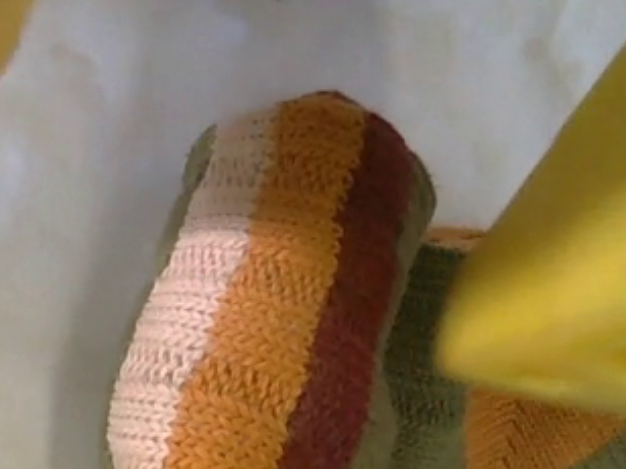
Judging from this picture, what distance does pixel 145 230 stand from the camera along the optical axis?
0.374 ft

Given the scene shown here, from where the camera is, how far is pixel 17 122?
10.4 centimetres

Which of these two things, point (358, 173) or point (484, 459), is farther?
point (484, 459)

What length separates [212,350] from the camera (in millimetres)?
86

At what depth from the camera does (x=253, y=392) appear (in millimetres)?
85

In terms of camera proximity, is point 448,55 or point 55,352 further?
point 448,55

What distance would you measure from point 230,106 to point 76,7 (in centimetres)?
2.8

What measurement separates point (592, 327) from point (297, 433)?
3.2 centimetres

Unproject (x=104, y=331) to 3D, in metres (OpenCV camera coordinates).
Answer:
(-0.029, 0.014, 0.108)

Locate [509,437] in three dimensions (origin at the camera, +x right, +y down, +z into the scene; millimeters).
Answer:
(33, 35, 143)

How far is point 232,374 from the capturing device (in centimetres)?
8.5

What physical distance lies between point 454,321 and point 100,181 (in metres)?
0.052

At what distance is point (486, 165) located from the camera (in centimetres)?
16.1

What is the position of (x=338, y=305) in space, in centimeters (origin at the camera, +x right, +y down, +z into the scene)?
(0.3, 0.8, 9.1)

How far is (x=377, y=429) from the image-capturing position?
0.098 meters

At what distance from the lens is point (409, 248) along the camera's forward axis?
102 millimetres

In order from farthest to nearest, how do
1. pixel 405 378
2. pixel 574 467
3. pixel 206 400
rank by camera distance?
pixel 574 467 > pixel 405 378 > pixel 206 400

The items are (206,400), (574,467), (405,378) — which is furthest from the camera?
(574,467)

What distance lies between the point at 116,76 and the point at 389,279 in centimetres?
5.0

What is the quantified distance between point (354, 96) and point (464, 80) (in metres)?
0.029

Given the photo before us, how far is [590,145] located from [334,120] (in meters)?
0.028

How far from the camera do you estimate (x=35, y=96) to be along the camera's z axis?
0.106 metres
